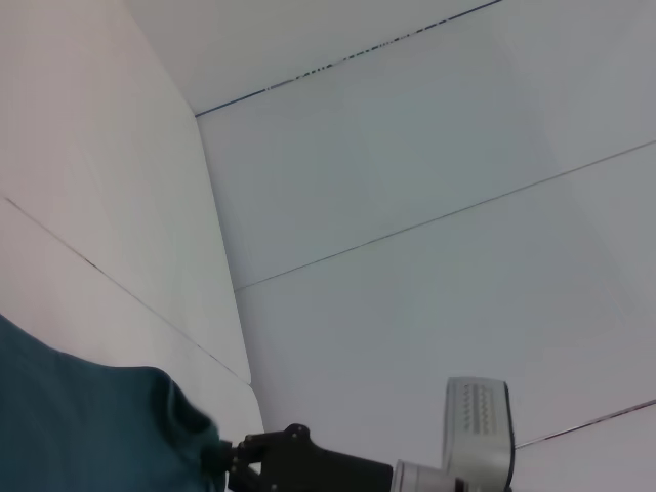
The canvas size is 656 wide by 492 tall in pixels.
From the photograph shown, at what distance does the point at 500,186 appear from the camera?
1016mm

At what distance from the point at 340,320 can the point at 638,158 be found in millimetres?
525

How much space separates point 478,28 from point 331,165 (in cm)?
36.4

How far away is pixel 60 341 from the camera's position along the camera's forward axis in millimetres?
468

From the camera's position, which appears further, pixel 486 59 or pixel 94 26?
pixel 486 59

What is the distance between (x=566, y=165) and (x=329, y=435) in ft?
1.843

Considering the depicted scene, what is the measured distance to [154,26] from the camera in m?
1.023

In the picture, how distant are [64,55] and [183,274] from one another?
29.5cm

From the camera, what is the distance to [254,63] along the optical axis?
44.86 inches

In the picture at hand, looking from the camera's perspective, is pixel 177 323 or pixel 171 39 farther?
pixel 171 39

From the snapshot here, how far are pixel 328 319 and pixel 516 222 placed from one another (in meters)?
0.333

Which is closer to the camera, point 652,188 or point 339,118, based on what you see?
point 652,188

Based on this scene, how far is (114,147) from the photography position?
0.723 meters

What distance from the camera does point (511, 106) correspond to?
1.063m

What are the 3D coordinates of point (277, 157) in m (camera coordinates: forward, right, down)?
(1.147, -0.081, -0.172)

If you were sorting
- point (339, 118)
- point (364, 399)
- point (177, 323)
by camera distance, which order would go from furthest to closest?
point (339, 118) → point (364, 399) → point (177, 323)

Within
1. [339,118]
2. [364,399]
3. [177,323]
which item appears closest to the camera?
[177,323]

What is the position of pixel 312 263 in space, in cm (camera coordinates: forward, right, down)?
(105.2, -1.6, 2.3)

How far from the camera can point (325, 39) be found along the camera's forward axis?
1129 mm

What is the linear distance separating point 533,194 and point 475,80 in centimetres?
24.2

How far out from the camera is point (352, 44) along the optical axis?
115.3 centimetres

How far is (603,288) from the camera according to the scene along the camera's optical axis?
91.6 centimetres

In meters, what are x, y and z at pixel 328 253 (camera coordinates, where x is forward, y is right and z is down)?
(1.050, 0.012, 0.005)
